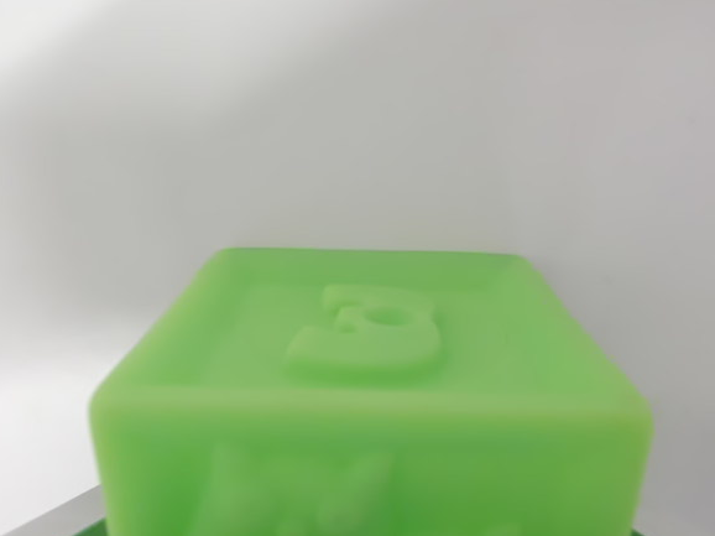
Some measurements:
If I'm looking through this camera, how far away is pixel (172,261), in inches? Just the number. 4.4
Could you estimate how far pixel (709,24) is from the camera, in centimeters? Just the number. 9.8
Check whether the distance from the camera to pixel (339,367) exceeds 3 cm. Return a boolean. true
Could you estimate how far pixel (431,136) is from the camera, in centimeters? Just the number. 10.5
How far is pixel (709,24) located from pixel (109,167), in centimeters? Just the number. 10.0
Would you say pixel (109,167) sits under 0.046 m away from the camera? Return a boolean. false
